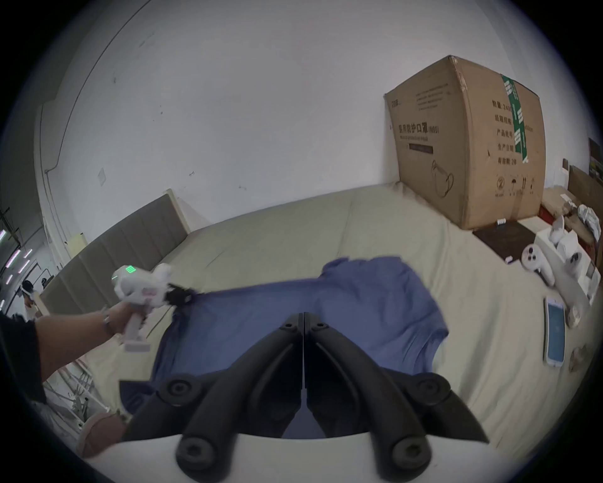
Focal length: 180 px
> What is the Euclidean distance between point (415, 247) and point (360, 101)? I need it in centimetres.
81.0
> Camera-to-point (368, 143) range? I need it in centimetres.
83.2
> Estimate depth: point (227, 191). I need it in centimetres.
106.8
> Would point (393, 143) be farther from the viewpoint than point (415, 247)?
yep
> Tell me the distance from the viewpoint to point (233, 204). I need it in centimetres.
111.4
> Could you tell me how far apart point (368, 143) and point (227, 191) really are? I need it in centimetres.
90.2
> what is distance of point (393, 153) to the camera
I need it in centimetres.
83.7
> Report the point-to-point distance between point (393, 153) and point (393, 143). I need it in centimetres.
5.7
